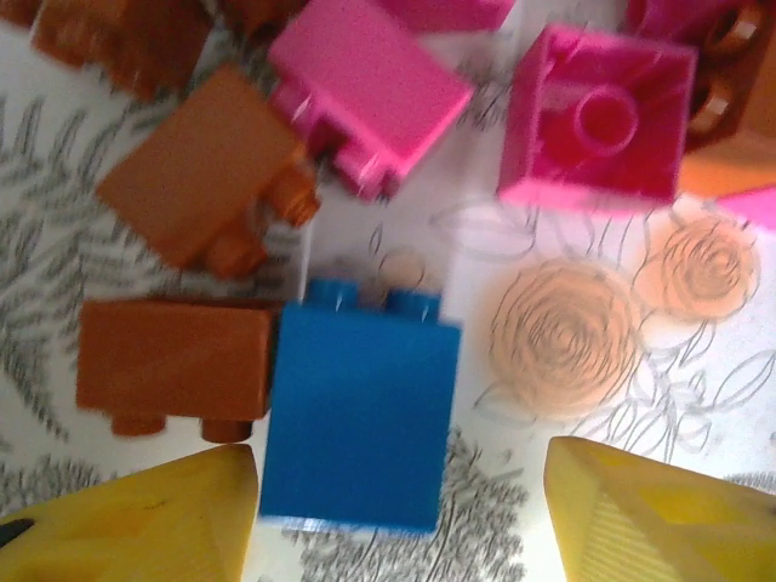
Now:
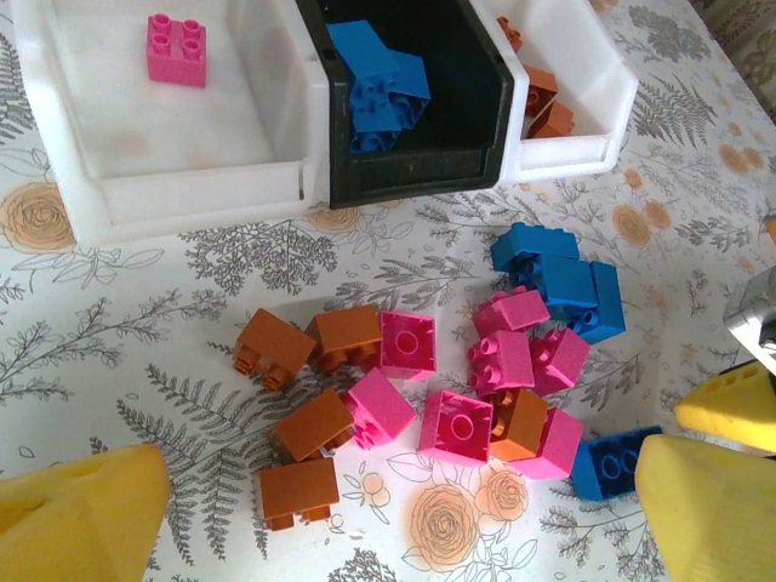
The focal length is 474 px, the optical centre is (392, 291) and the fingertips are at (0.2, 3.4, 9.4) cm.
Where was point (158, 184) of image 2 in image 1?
out of view
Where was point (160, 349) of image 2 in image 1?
out of view
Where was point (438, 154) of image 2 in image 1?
out of view
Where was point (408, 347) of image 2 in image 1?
out of view
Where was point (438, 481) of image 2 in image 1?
[549, 255]
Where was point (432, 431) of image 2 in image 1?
[523, 138]
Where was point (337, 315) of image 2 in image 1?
out of view
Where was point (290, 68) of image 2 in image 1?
out of view
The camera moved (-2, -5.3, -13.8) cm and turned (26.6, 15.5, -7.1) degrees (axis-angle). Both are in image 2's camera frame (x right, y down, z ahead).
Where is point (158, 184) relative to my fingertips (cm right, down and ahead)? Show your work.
Same point in image 1: out of view, so can't triangulate
Estimated depth ≈ 21.3 cm
Right of the camera = (x − centre x) × depth / focal length = (158 − 392) × 21.3 / 474 = -10.5 cm
Down from the camera = (y − centre y) × depth / focal length = (184 − 291) × 21.3 / 474 = -4.8 cm
From the fingertips = (right, down, depth) − fingertips = (-10.5, -4.8, 21.3) − (0.2, 3.4, 9.4) = (-10.7, -8.2, 11.9) cm
If I closed now, would that point be between the fingertips? no
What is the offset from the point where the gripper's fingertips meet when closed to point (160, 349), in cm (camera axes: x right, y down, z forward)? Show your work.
Same point in image 1: out of view, so can't triangulate
Estimated depth ≈ 22.7 cm
Right of the camera = (x − centre x) × depth / focal length = (160 − 392) × 22.7 / 474 = -11.1 cm
Down from the camera = (y − centre y) × depth / focal length = (349 − 291) × 22.7 / 474 = 2.8 cm
From the fingertips = (right, down, depth) − fingertips = (-11.1, 2.8, 22.7) − (0.2, 3.4, 9.4) = (-11.3, -0.6, 13.3) cm
If I closed now, would that point be between the fingertips? no
